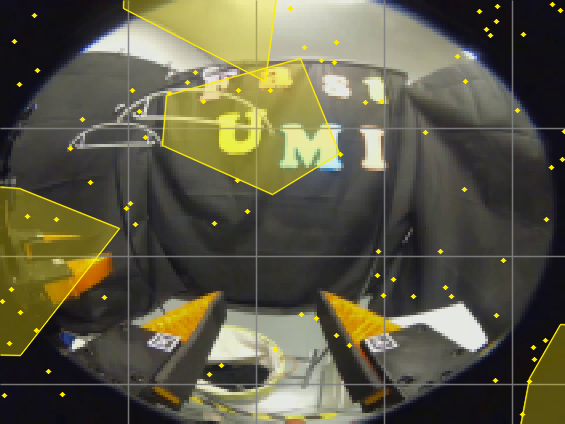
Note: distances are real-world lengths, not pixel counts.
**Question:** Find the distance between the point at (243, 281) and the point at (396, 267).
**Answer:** 40.7in

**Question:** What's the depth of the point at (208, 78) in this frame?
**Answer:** 37.8in

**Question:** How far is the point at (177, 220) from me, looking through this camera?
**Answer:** 40.3in

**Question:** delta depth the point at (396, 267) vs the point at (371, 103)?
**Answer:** 7.0in

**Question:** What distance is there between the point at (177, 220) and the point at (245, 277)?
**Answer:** 22.6in

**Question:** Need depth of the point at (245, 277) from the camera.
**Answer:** 42.8in

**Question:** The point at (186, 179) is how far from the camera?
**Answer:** 39.5in

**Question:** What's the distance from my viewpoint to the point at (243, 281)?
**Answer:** 43.1in

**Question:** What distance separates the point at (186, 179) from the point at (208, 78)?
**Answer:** 35.0in

